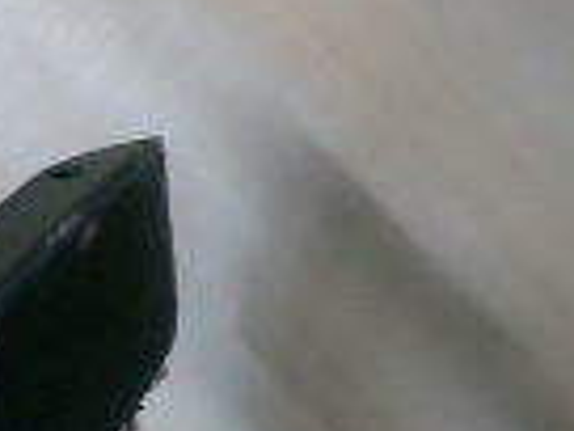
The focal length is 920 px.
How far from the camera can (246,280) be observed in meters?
0.12

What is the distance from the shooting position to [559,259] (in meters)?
0.11

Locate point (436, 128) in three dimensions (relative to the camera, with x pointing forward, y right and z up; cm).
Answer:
(11.7, 1.9, 1.1)

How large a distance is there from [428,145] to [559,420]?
0.04 m

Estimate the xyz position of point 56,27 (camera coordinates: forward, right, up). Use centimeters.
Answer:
(13.2, -3.1, 2.6)

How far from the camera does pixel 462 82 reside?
0.12 metres

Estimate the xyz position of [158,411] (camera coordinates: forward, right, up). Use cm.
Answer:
(12.5, -1.6, -2.5)

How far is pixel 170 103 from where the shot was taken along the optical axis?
0.416 feet

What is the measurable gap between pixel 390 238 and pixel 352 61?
24 mm

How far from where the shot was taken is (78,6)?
13.1 centimetres

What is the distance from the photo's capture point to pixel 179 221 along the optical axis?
0.411 feet

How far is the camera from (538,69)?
4.46 inches

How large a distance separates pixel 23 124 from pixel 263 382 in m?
0.05

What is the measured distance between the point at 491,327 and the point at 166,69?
0.181 ft

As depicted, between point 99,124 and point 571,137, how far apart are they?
0.06 meters

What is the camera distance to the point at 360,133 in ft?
0.39

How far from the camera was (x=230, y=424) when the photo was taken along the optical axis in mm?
122
